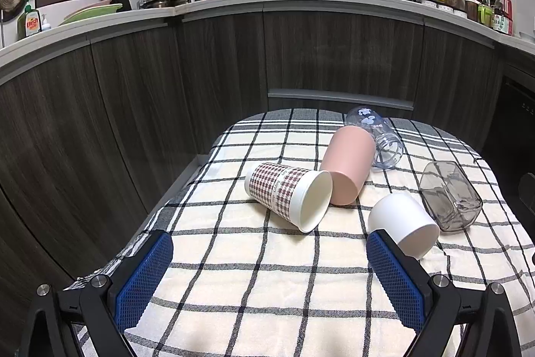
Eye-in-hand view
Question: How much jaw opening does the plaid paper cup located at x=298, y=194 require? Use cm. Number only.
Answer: 5.9

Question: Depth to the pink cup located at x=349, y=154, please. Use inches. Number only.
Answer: 11.6

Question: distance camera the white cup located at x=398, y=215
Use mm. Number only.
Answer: 207

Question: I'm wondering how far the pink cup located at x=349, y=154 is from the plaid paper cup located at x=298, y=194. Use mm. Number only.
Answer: 104

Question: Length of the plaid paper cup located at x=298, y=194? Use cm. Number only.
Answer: 10.6

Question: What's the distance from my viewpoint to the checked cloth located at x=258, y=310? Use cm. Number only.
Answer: 19.0

